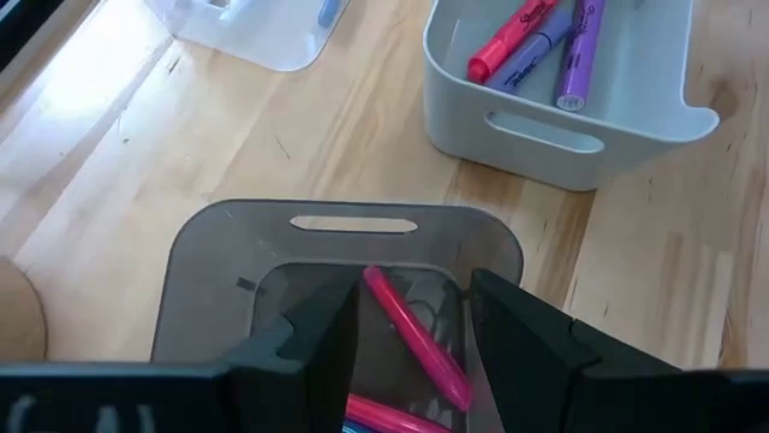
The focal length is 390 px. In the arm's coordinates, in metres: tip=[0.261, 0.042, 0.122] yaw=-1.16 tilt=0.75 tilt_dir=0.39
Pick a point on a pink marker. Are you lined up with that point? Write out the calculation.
Pink marker: at (445, 372)
Spot straight below the gripper: (402, 336)
Offset right in the picture ~ 0.022 m
Offset up in the picture ~ -0.018 m
Picture right, in the arm's axes = (cos(yaw), sin(yaw)) = (cos(-1.16), sin(-1.16)) = (0.399, -0.917)
Picture up, in the arm's axes = (-sin(yaw), cos(yaw)) = (0.917, 0.399)
Move = offset right * picture right + offset up * picture up = 0.022 * (0.399, -0.917) + (-0.018) * (0.917, 0.399) = (-0.008, -0.027) m
New position = tip + move = (0.261, 0.042) + (-0.008, -0.027) = (0.253, 0.015) m
Length of the move = sqrt((-0.008)**2 + (-0.027)**2) = 0.028 m
Lined up (within 0.02 m)? 0.028 >= 0.02, so no
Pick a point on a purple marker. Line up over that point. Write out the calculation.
Purple marker: at (580, 48)
Spot straight below the gripper: (402, 336)
Offset right in the picture ~ 0.121 m
Offset up in the picture ~ 0.184 m
Picture right, in the arm's axes = (cos(yaw), sin(yaw)) = (cos(-1.16), sin(-1.16)) = (0.399, -0.917)
Picture up, in the arm's axes = (-sin(yaw), cos(yaw)) = (0.917, 0.399)
Move = offset right * picture right + offset up * picture up = 0.121 * (0.399, -0.917) + 0.184 * (0.917, 0.399) = (0.217, -0.038) m
New position = tip + move = (0.261, 0.042) + (0.217, -0.038) = (0.478, 0.004) m
Length of the move = sqrt(0.217**2 + (-0.038)**2) = 0.220 m
Lined up before moving (within 0.02 m)? 0.220 >= 0.02, so no
